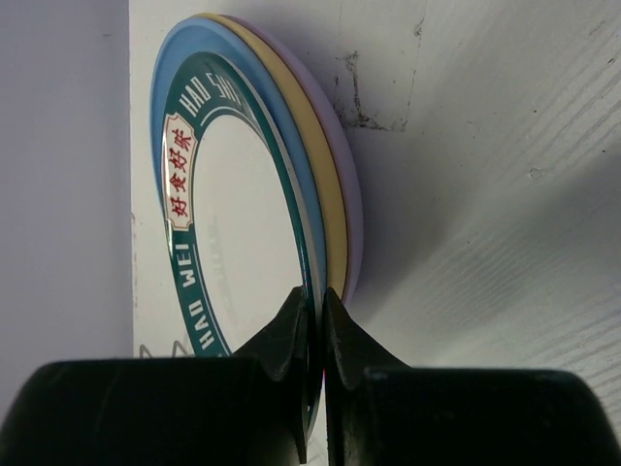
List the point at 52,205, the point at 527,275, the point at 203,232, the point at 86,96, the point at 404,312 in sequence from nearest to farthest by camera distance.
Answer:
the point at 527,275 < the point at 404,312 < the point at 203,232 < the point at 86,96 < the point at 52,205

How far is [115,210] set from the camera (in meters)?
0.532

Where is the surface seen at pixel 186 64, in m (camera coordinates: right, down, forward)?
(-0.069, -0.092, 0.200)

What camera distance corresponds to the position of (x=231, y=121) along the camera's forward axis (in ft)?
0.695

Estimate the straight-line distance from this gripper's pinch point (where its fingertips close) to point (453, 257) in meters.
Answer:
0.062

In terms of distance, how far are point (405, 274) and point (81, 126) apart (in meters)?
0.398

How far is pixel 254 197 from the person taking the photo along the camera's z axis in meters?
0.231

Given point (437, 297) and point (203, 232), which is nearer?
point (437, 297)

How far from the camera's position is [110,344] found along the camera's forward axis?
2.715ft

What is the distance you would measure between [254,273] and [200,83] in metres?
0.118

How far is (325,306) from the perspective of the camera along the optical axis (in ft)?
0.403

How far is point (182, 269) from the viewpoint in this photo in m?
0.287

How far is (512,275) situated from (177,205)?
22.3 cm

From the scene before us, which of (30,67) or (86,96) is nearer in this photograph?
(30,67)

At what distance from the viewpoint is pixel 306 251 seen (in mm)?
133

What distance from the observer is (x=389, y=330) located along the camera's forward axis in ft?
0.679

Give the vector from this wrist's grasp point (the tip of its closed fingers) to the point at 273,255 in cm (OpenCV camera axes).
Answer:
(-2.6, -0.8, 8.5)

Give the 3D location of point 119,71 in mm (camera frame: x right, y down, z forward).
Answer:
(-204, -172, 387)

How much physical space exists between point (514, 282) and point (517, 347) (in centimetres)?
2.8

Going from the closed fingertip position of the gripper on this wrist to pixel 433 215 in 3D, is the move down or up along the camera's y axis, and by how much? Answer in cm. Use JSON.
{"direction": "up", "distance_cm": 2.8}

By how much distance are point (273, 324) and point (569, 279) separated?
10.4 cm

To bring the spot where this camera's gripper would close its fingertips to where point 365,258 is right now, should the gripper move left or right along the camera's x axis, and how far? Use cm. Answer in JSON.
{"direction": "right", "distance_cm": 2.7}

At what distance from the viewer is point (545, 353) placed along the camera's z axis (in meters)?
0.146

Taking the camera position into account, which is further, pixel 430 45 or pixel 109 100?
pixel 109 100

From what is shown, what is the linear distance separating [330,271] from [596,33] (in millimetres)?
114

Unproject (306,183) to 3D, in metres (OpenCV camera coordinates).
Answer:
(-0.005, -0.021, 0.145)

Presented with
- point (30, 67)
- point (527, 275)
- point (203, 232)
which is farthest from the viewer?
point (30, 67)
